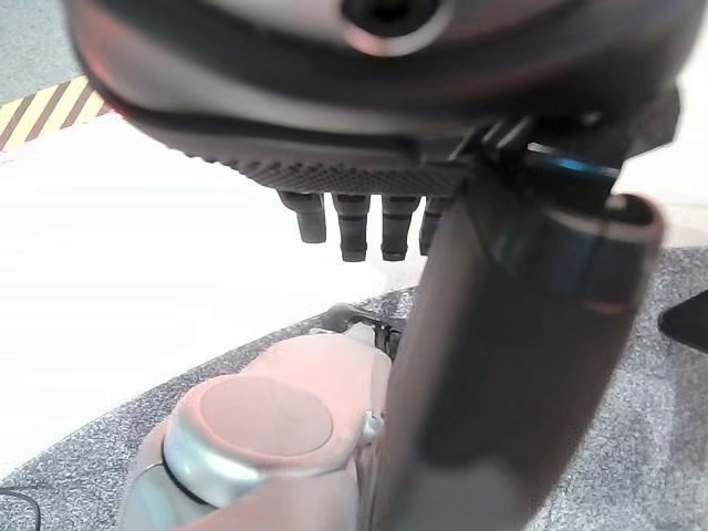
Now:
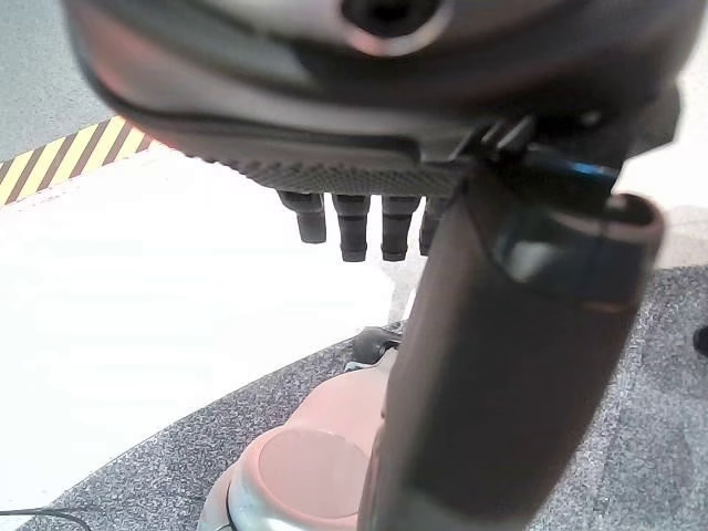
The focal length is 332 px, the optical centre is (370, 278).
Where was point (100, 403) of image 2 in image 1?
[52, 377]
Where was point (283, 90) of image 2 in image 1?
on the gripper
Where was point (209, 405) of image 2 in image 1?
[169, 381]
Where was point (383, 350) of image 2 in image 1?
[350, 323]
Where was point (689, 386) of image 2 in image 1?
[653, 367]
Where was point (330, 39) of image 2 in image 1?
on the gripper
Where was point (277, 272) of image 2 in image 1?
[244, 245]
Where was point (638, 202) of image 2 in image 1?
on the gripper
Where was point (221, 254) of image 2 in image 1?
[185, 225]
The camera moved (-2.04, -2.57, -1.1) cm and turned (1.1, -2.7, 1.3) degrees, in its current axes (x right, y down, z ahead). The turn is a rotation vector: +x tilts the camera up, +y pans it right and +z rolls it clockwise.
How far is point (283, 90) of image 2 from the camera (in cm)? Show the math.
Match in image 1: it moves with the camera, so can't triangulate
Depth by eye ≈ 5.3 cm
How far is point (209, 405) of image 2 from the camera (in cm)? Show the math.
Match in image 1: (169, 381)
Lens distortion: small
Corrected for the turn = (169, 381) rotated by (-1.1, 2.7, -1.3) degrees = (191, 389)
Shift in x = 191 − 209 = -18 px
Pixels from centre = 191 − 370 = -179 px
Depth = (focal length × move right − pixels from centre × move ahead) / shift = (332 × (-2.04) − (-179) × (-1.1)) / (-18) = (-677.28 − 196.9) / (-18) = -874.18 / (-18) = 48.6 cm
